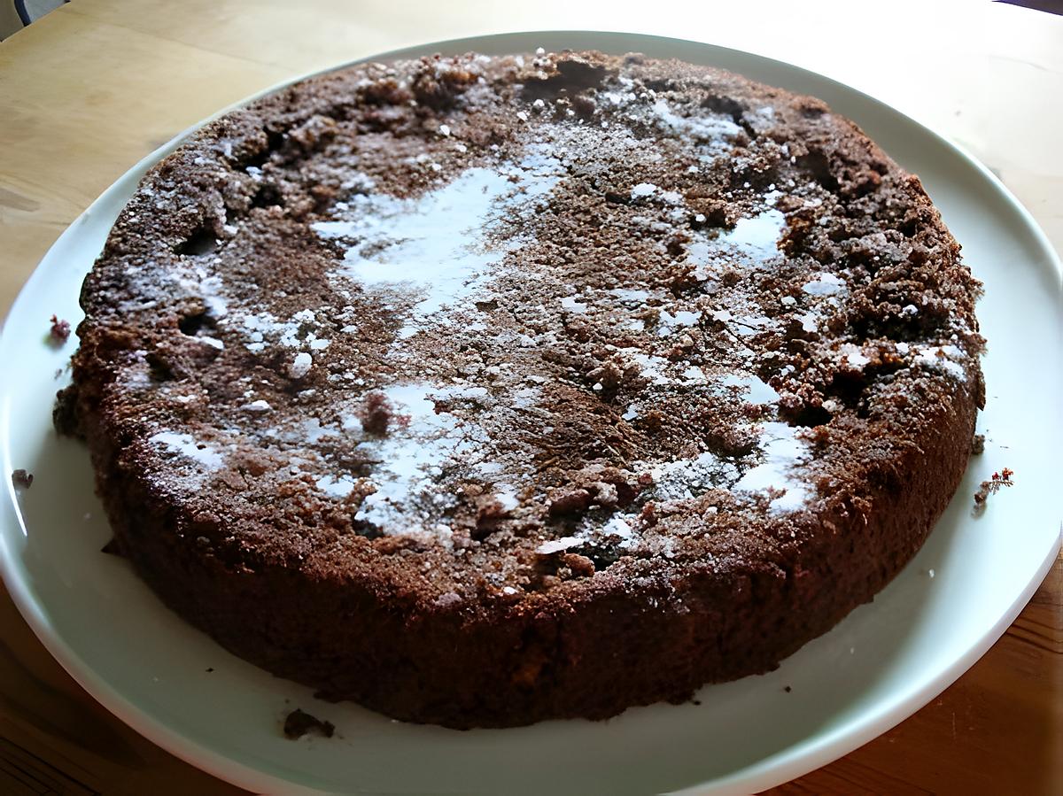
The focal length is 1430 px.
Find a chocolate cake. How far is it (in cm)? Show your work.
Pixel: (522, 383)
Edge pixels: (57, 409), (974, 365)
Apparent size = sqrt((974 - 57)^2 + (409 - 365)^2) = 918 px
Actual size: about 24.0 cm
Distance = focal length * actual size / apparent size = 1430 * 24.0 / 918 = 37.4 cm
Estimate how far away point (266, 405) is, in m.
0.37
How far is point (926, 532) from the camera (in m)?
0.36
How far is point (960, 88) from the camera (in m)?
0.54
